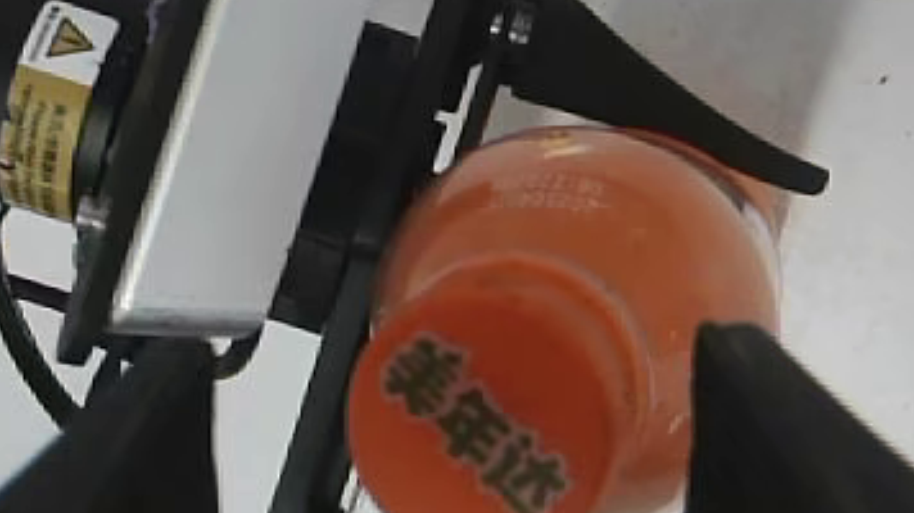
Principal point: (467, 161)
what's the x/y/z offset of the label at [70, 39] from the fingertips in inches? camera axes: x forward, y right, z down [4.8, -3.0, -1.9]
